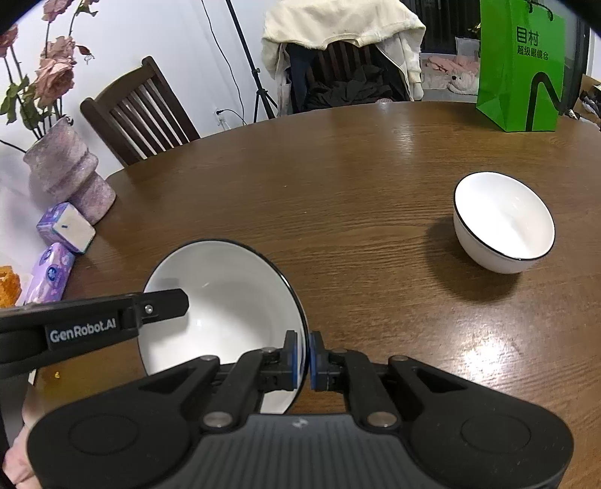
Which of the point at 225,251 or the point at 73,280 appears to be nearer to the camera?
the point at 225,251

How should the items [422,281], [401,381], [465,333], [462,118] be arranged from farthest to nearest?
[462,118]
[422,281]
[465,333]
[401,381]

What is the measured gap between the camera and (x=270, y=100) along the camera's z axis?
1.496m

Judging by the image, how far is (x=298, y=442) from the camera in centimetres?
4.8

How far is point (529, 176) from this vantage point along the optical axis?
1.017ft

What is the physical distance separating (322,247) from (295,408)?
178 mm

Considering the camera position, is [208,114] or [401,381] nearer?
[401,381]

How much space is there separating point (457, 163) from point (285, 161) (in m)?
0.276

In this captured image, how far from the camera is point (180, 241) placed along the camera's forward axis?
388 mm

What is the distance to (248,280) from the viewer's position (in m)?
0.162

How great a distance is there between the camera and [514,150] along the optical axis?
1.138 ft

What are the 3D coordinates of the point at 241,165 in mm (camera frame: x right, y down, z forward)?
(-106, -185, 460)

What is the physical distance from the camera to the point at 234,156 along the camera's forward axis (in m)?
0.485

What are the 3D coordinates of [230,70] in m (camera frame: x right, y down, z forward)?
(-0.458, -1.274, 1.404)

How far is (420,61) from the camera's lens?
2.308 m

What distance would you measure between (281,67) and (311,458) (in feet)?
4.300

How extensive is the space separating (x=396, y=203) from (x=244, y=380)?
1.036ft

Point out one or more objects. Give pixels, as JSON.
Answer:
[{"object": "pink vase", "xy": [67, 176]}]
